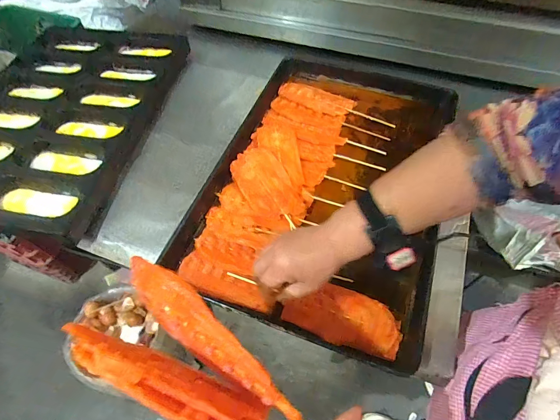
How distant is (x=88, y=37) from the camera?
88.6cm

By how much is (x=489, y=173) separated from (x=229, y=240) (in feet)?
1.285

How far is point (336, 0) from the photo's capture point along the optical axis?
0.831 metres

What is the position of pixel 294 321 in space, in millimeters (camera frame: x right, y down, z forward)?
(21, 165, 485)

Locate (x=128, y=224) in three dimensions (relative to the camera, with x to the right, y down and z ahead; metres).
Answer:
(-0.283, 0.026, 0.609)

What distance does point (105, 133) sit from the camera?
2.305ft

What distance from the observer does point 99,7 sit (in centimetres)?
109.4

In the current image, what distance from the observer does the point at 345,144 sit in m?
0.687

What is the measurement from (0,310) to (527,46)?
1879mm

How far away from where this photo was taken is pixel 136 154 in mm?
684

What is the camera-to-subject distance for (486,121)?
0.305 m

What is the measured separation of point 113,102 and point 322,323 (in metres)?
0.657

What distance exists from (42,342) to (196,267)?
1.041 metres

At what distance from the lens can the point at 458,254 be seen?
545mm

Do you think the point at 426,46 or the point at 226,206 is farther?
the point at 426,46

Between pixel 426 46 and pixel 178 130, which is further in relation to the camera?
pixel 426 46

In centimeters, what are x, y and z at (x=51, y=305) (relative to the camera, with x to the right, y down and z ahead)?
(-88.6, 37.1, 126.9)

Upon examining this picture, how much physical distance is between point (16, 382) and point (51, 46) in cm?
108.0

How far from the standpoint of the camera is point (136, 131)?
0.707 metres

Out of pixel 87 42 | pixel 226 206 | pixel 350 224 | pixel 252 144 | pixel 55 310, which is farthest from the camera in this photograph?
pixel 55 310

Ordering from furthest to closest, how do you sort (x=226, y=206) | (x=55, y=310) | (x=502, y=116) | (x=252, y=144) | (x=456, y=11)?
(x=55, y=310) → (x=456, y=11) → (x=252, y=144) → (x=226, y=206) → (x=502, y=116)

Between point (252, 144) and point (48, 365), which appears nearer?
point (252, 144)

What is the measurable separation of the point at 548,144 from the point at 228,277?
1.403 feet
